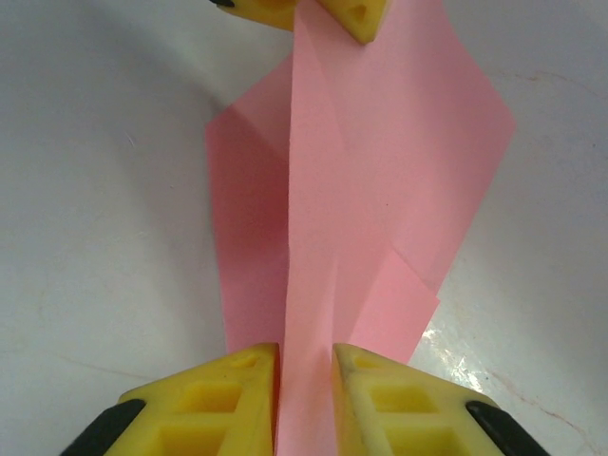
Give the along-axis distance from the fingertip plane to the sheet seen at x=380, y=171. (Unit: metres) 0.064
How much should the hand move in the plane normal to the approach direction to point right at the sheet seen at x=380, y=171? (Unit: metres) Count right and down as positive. (0.027, -0.029)
